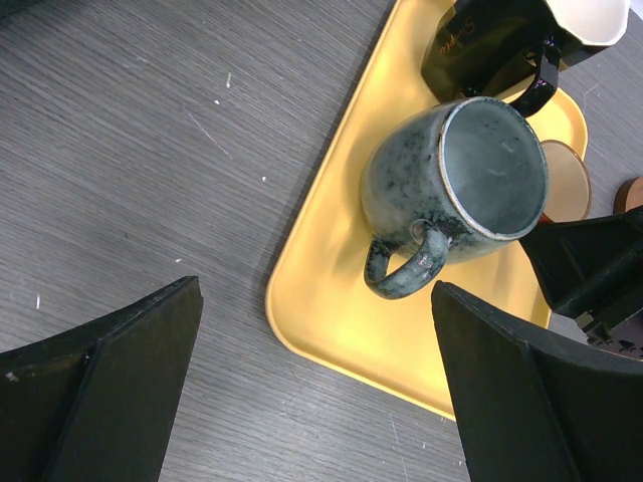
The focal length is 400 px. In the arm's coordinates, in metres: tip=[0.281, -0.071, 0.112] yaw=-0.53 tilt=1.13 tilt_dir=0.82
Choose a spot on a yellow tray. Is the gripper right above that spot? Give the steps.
Yellow tray: at (325, 313)
Where the gripper would land: (249, 298)
Offset right in the picture ≈ 0.049 m
Offset up in the picture ≈ -0.008 m
Picture right, in the arm's axes = (cos(yaw), sin(yaw)) = (cos(-0.53), sin(-0.53)) = (0.863, -0.506)
Picture up, in the arm's axes = (-sin(yaw), cos(yaw)) = (0.506, 0.863)
Move = offset right × picture right + offset up × picture up = 0.049 × (0.863, -0.506) + (-0.008) × (0.506, 0.863) = (0.038, -0.032) m
New position = tip + move = (0.281, -0.071) + (0.038, -0.032) = (0.319, -0.103) m
Distance to move = √(0.038² + (-0.032)²) = 0.050 m
Lined up (within 0.02 m)? 0.050 ≥ 0.02, so no
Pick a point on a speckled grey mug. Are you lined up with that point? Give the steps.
Speckled grey mug: at (438, 190)
Where the gripper would land: (249, 298)
Offset right in the picture ≈ 0.070 m
Offset up in the picture ≈ 0.051 m
Picture right, in the arm's axes = (cos(yaw), sin(yaw)) = (cos(-0.53), sin(-0.53)) = (0.863, -0.506)
Picture up, in the arm's axes = (-sin(yaw), cos(yaw)) = (0.506, 0.863)
Move = offset right × picture right + offset up × picture up = 0.070 × (0.863, -0.506) + 0.051 × (0.506, 0.863) = (0.086, 0.009) m
New position = tip + move = (0.281, -0.071) + (0.086, 0.009) = (0.367, -0.062) m
Distance to move = √(0.086² + 0.009²) = 0.086 m
Lined up (within 0.02 m)? 0.086 ≥ 0.02, so no
